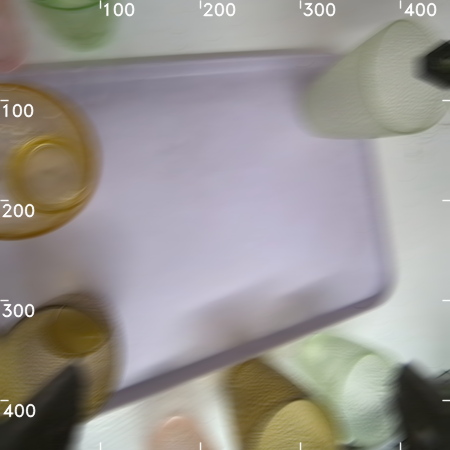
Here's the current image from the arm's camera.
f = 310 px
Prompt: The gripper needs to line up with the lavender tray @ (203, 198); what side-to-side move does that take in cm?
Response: 2.9 centimeters left to line up with the lavender tray @ (203, 198).

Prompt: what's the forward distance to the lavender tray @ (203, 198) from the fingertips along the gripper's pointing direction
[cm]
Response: Around 20.9 centimeters to go.

